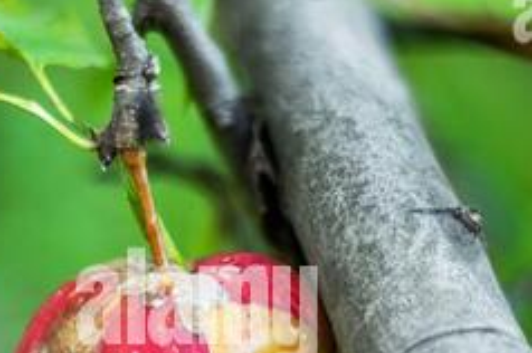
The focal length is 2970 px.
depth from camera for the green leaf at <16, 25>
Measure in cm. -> approx. 59.9 cm
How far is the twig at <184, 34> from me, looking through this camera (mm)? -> approx. 591 mm
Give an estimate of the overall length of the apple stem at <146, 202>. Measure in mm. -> approx. 21 mm
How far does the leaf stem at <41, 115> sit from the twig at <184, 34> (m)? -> approx. 0.075 m
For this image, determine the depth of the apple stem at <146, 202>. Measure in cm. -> approx. 51.7 cm
